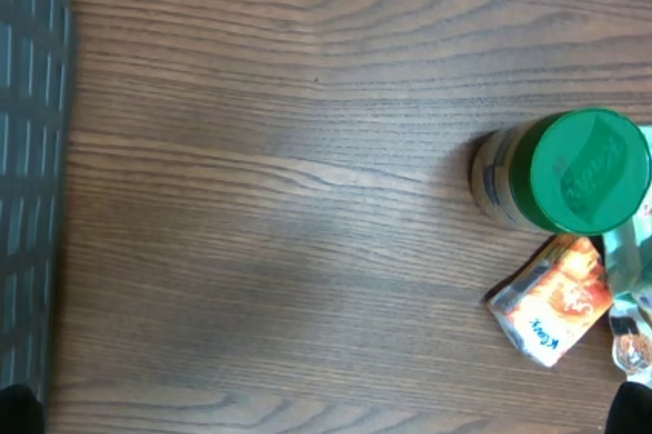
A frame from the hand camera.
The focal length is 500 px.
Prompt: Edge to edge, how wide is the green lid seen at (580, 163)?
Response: About 6.9 cm across.

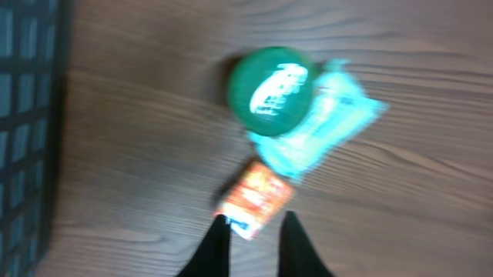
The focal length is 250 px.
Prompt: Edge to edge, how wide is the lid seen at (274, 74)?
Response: About 6.0 cm across.

